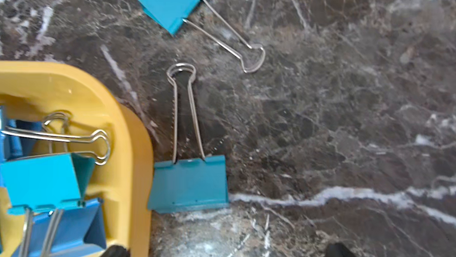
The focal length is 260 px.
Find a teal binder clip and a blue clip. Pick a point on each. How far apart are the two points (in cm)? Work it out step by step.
Teal binder clip: at (190, 182), depth ≈ 17.0 cm
Blue clip: at (80, 231), depth ≈ 15.9 cm
Offset across the image ≈ 7.1 cm
Depth offset = 17.0 - 15.9 = 1.1 cm
Distance = √(offset across the image² + depth offset²) = √(7.1² + 1.1²) = 7.2 cm
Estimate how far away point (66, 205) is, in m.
0.161
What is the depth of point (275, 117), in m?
0.185
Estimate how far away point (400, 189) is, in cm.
17.3
